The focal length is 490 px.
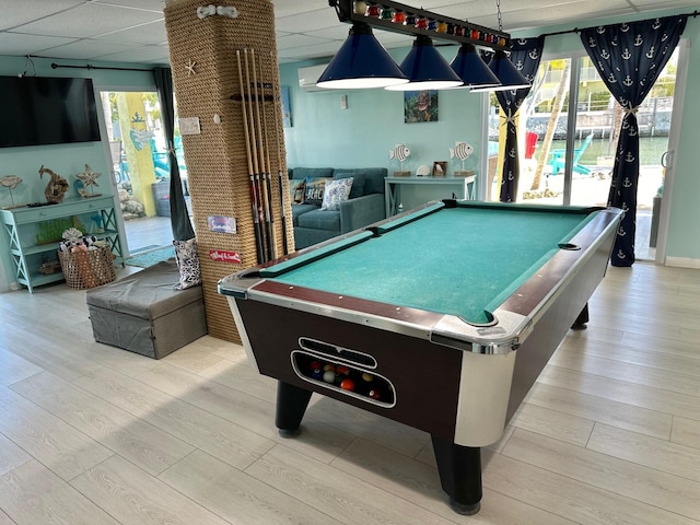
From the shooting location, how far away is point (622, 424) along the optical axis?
7.83 feet

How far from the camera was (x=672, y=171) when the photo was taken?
4535 millimetres

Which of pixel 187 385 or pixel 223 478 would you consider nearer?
pixel 223 478

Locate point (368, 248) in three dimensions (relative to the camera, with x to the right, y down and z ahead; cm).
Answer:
(10, -7, 261)

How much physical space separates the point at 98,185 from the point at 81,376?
10.4 ft

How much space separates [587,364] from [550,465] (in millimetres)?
1027

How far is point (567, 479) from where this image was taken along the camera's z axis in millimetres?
2051

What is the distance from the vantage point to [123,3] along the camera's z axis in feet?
9.95

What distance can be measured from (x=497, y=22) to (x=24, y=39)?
13.0 feet

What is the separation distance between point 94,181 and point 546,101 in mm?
4880

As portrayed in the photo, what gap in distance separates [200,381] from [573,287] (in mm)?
2171

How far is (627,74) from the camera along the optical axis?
174 inches

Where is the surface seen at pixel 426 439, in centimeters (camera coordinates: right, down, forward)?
(37, 85, 238)

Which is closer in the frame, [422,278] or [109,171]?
[422,278]

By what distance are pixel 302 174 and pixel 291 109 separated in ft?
3.17

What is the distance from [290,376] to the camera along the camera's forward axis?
2.11 meters

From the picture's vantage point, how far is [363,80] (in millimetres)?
1883

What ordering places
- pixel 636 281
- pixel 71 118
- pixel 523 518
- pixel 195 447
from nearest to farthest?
pixel 523 518 < pixel 195 447 < pixel 636 281 < pixel 71 118

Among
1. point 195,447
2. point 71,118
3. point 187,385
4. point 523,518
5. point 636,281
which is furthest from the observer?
point 71,118

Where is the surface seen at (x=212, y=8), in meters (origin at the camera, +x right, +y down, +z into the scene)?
(-0.81, -1.51, 2.92)

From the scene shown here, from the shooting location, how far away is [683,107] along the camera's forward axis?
4367 millimetres

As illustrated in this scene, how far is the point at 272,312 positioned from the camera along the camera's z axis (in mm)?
1962

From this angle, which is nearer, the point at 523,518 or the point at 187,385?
the point at 523,518
